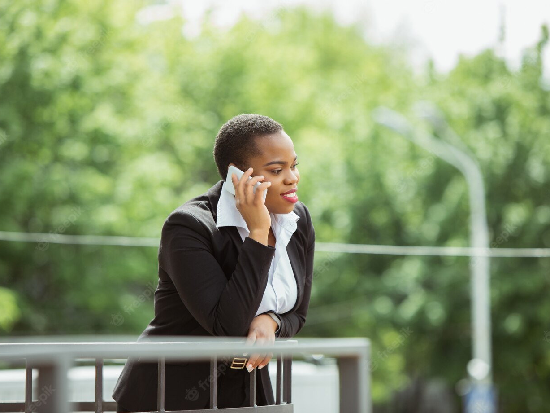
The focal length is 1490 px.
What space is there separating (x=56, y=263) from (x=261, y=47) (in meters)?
17.8

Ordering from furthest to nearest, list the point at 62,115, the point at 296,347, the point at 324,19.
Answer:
1. the point at 324,19
2. the point at 62,115
3. the point at 296,347

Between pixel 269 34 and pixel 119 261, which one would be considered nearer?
pixel 119 261

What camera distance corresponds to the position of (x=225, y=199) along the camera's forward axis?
15.4ft

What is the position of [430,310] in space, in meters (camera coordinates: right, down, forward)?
(3.35, 2.24, 32.06)

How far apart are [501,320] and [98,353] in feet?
96.1

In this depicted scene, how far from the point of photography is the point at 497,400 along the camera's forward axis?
34095mm

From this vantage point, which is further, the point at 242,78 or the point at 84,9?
the point at 242,78

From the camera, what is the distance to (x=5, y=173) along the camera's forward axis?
995 inches

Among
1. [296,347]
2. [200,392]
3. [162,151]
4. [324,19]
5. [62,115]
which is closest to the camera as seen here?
[296,347]

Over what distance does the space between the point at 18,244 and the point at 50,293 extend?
2601 mm

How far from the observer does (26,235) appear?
85.3ft

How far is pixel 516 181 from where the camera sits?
3175cm

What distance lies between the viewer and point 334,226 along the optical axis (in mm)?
35406

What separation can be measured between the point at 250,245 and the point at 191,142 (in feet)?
103

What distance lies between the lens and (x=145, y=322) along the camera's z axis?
1131 inches

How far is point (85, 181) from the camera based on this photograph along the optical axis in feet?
89.0

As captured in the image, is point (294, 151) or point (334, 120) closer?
point (294, 151)

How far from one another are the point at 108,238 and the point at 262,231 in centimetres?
2362

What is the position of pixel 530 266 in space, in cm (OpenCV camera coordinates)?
(526, 123, 3059)

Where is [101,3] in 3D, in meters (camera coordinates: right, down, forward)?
(-3.70, -4.32, 31.69)

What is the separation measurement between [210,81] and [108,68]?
10054 mm

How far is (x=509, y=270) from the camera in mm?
31001
